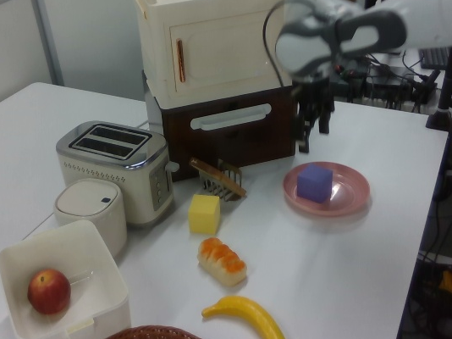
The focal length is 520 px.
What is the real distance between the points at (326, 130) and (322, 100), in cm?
12.5
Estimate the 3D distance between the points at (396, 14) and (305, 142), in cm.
41.2
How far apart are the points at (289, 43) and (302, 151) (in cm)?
30.1
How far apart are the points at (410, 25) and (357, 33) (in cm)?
7.6
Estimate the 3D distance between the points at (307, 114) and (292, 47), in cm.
23.0
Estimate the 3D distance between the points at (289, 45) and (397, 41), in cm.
19.2
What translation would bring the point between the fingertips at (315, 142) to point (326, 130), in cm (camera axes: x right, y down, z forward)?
2.9, -2.9, 1.7
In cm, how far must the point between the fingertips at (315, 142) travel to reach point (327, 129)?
4.5
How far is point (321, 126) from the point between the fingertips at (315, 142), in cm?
4.6
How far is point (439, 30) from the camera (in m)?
0.701
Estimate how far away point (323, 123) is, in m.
1.155
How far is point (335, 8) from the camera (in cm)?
91.5
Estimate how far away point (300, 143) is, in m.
1.096
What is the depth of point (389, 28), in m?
0.732
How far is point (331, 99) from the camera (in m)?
1.134
